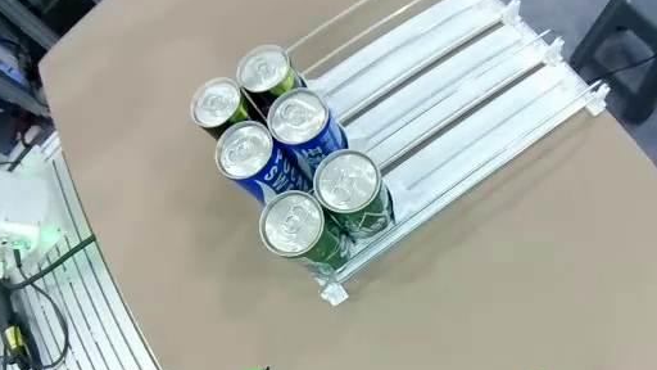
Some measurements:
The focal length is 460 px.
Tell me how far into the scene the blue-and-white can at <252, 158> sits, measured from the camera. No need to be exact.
36 centimetres

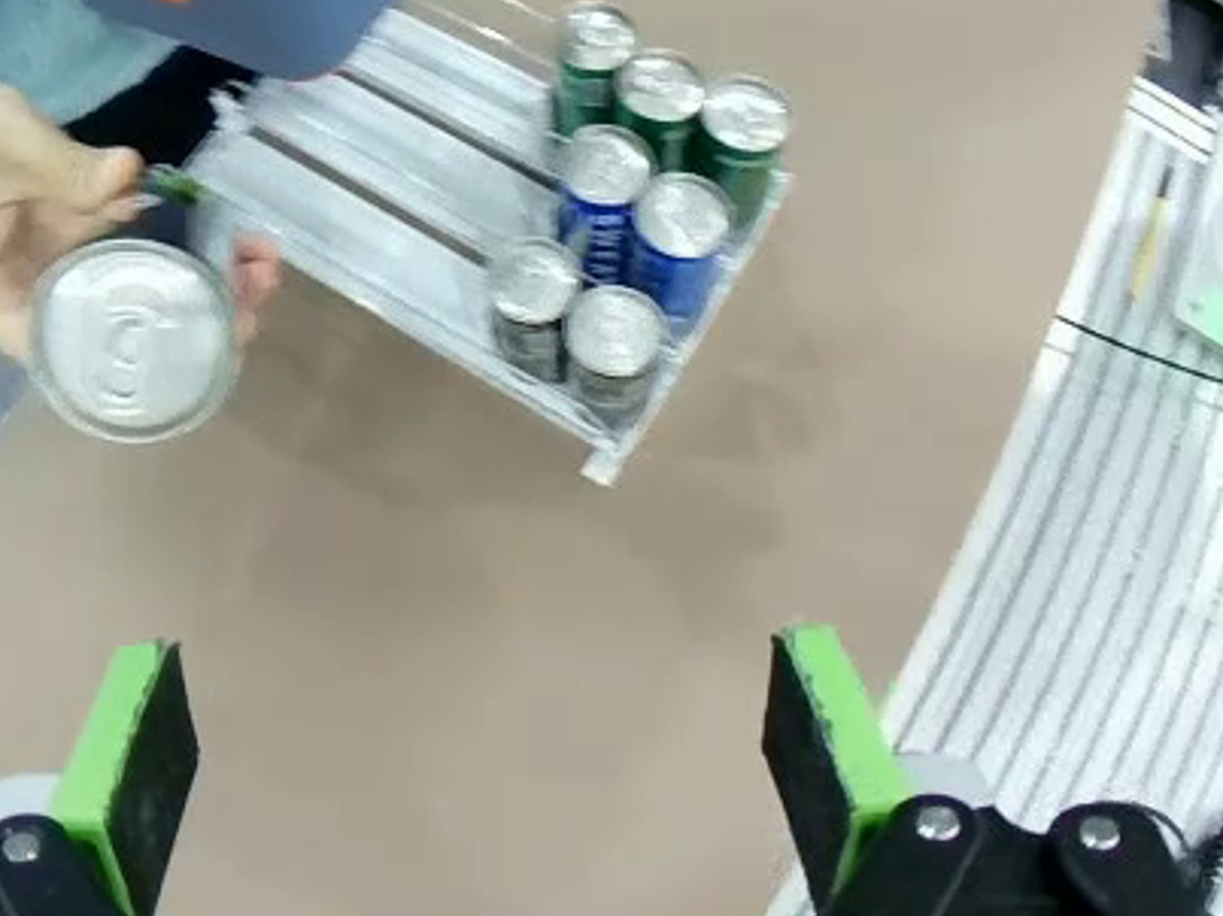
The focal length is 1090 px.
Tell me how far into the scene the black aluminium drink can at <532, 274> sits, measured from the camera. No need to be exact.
60 centimetres

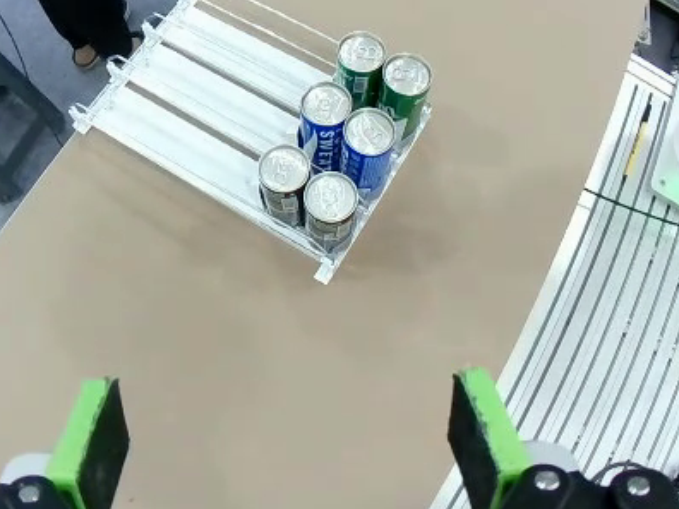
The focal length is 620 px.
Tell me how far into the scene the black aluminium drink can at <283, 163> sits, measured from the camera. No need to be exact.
60 centimetres

